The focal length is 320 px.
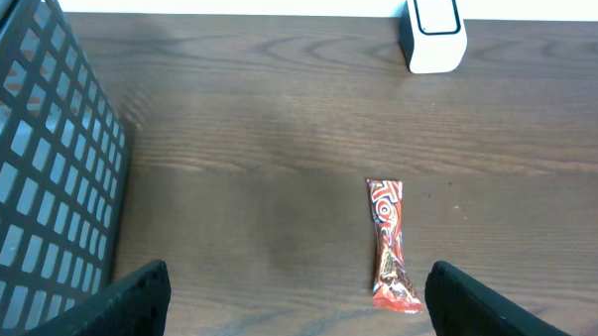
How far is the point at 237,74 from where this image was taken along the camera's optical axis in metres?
0.546

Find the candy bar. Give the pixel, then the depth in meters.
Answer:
[388, 246], 0.385 meters

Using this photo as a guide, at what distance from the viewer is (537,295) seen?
387 millimetres

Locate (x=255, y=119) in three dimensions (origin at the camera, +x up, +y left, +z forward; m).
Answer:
(0.076, 0.068, 0.502)

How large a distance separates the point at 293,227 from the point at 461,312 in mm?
349

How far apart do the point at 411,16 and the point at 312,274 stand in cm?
42.9

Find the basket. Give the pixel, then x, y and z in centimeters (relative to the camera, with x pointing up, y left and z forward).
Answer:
[36, 156], at (0.9, 20.6, 24.8)

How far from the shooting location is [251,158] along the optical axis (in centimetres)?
46.9

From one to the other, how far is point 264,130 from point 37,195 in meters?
0.298

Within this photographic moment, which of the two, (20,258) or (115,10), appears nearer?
(20,258)

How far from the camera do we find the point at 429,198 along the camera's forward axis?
44.4cm

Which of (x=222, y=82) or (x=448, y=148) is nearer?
(x=448, y=148)

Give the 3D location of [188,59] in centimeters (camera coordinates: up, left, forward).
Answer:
(19.0, 19.4, 56.1)

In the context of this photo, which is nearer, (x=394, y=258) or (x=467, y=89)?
(x=394, y=258)

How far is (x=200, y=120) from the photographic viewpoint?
49.9 cm

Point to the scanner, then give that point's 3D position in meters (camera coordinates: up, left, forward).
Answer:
(434, 31), at (0.219, -0.217, 0.512)

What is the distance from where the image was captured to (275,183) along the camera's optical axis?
17.68 inches

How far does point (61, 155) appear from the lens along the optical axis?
0.283m

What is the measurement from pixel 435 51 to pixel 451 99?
83mm

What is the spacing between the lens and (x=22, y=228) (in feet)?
0.758
